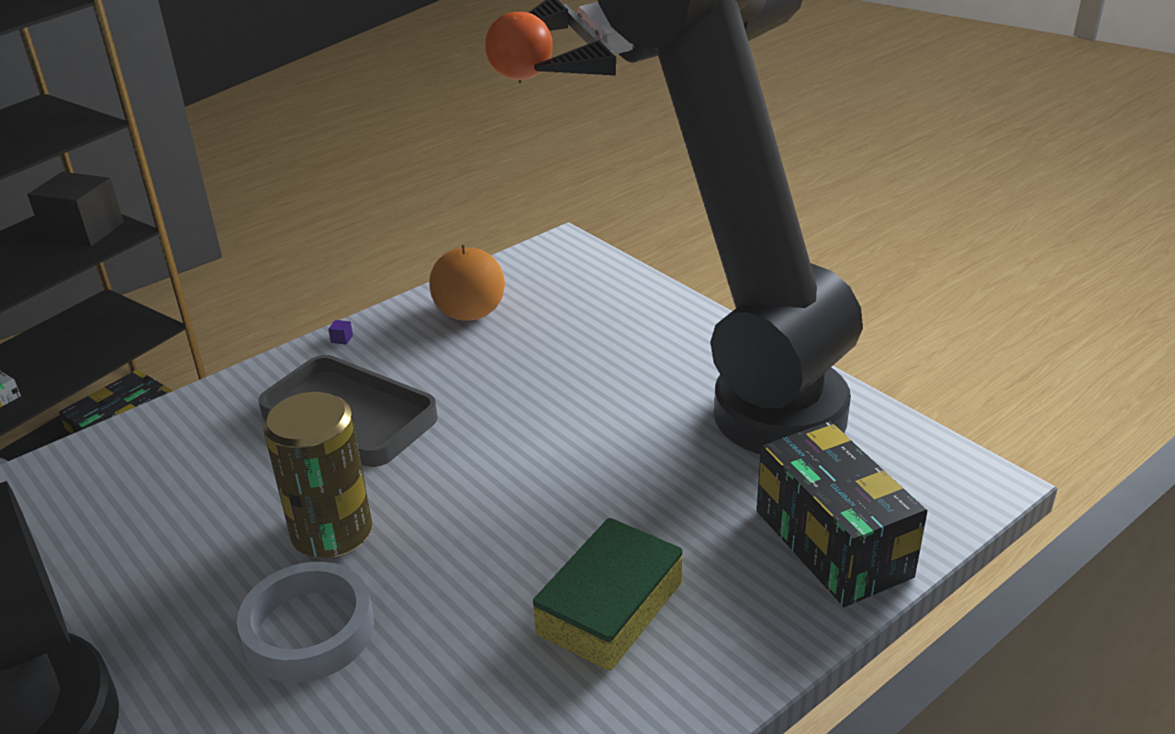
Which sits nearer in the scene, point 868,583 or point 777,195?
point 868,583

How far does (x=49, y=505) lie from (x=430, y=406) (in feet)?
1.088

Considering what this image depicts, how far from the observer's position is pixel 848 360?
2.342m

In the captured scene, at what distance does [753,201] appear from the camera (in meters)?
0.906

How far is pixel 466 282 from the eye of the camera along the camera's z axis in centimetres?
113.6

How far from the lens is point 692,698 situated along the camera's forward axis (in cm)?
78.4

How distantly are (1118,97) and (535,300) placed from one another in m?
2.823

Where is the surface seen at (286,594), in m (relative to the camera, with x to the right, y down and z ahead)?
(-0.229, 0.173, 0.866)

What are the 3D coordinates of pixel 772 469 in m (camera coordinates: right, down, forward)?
(0.144, 0.080, 0.888)

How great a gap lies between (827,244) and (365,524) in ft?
6.612

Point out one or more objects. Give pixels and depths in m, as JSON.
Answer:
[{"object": "cube", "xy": [341, 332], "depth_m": 1.146}, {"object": "can", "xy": [318, 473], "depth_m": 0.852}]

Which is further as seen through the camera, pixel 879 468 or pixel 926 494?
pixel 926 494

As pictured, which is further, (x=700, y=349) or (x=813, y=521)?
(x=700, y=349)

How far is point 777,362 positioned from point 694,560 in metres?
0.176

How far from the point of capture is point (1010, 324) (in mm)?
2430

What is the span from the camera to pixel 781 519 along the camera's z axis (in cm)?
89.7

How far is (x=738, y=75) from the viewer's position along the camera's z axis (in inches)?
34.50

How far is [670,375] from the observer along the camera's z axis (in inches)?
43.03
